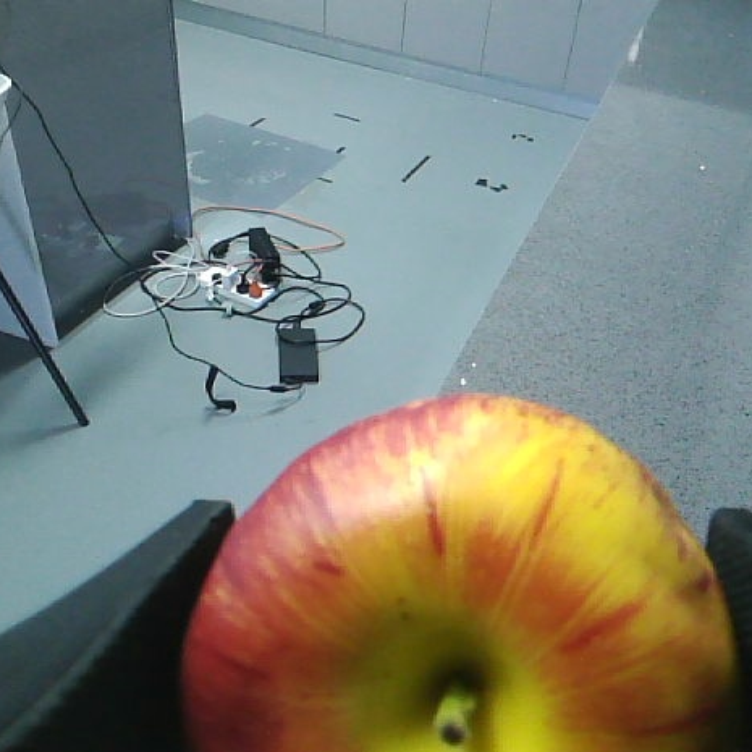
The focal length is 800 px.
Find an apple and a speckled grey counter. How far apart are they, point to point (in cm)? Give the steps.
Apple: pixel (460, 581), depth ≈ 9.3 cm
Speckled grey counter: pixel (735, 324), depth ≈ 96.2 cm
Offset across the image ≈ 32.3 cm
Depth offset = 96.2 − 9.3 = 86.9 cm
Straight-line distance = √(offset across the image² + depth offset²) = √(32.3² + 86.9²) = 92.7 cm
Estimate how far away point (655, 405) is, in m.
0.82
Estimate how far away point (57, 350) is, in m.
2.06
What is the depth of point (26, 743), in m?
0.07
